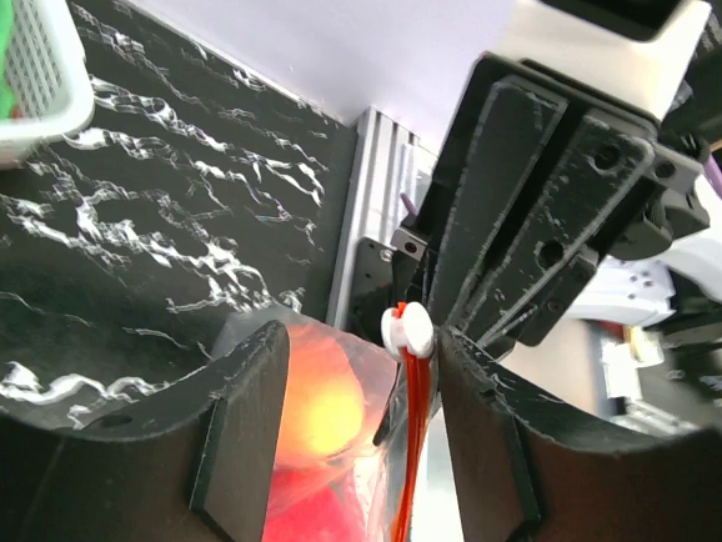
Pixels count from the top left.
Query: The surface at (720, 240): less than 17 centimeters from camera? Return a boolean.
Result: False
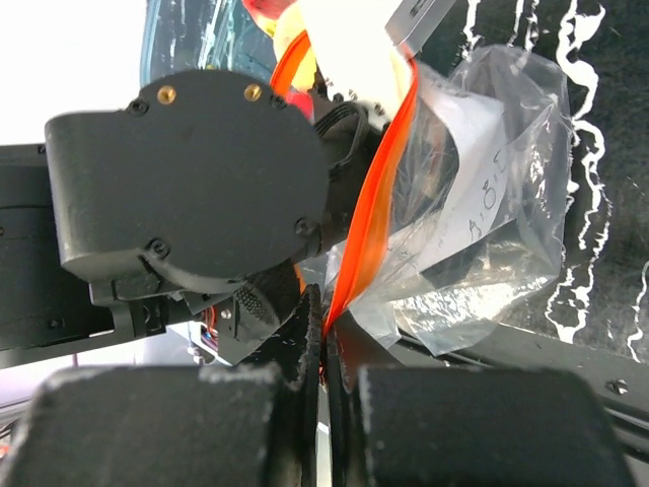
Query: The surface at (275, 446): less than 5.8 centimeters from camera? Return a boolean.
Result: True
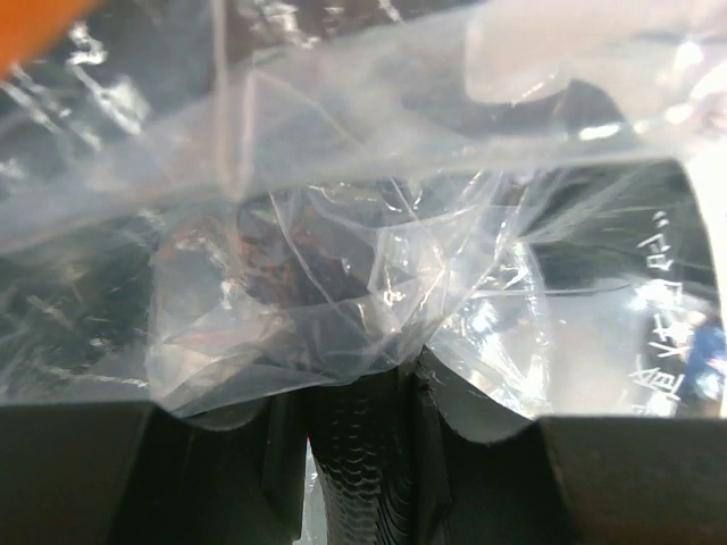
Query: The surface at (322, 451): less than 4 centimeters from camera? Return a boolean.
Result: False
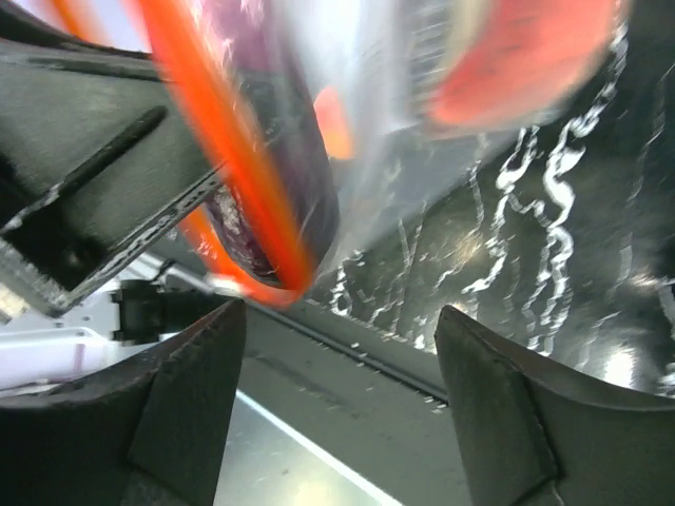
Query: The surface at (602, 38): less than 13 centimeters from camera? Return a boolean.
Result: False
